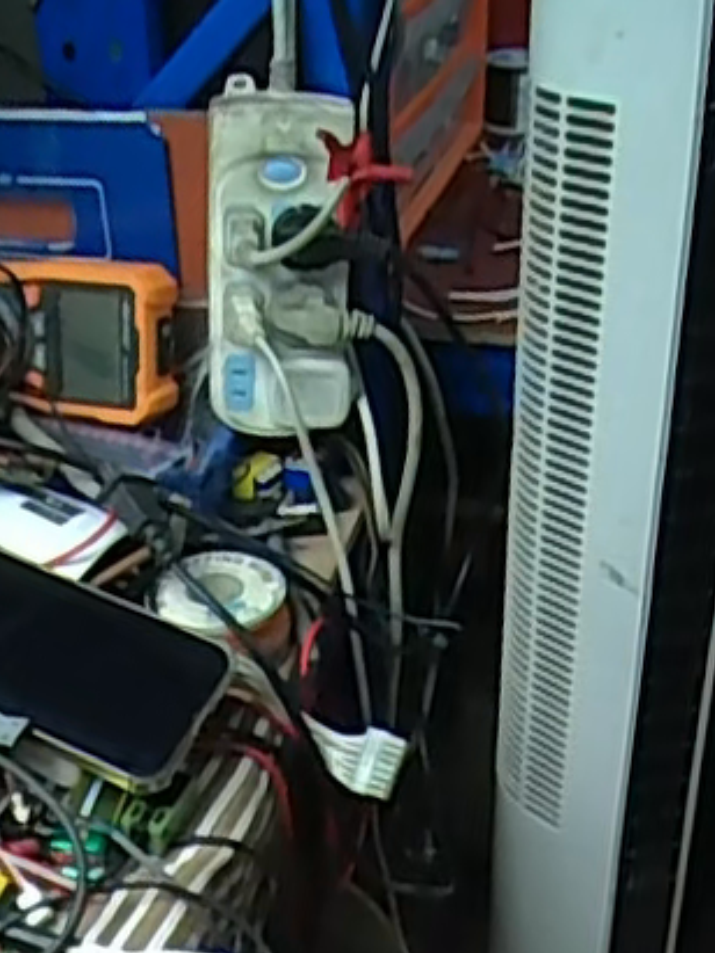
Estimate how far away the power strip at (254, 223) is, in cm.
68.1
